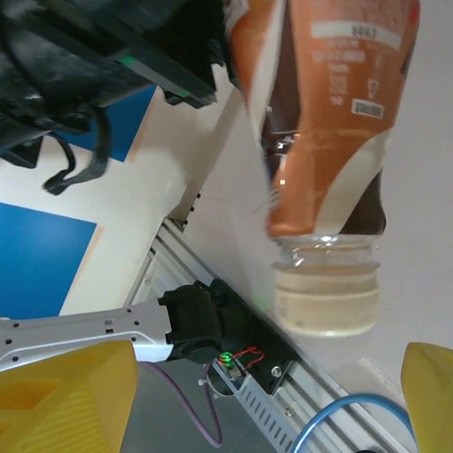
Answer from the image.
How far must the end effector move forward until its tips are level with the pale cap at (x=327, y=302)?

approx. 16 millimeters

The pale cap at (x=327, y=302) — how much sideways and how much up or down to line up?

17 millimeters to the right, 5 millimeters up

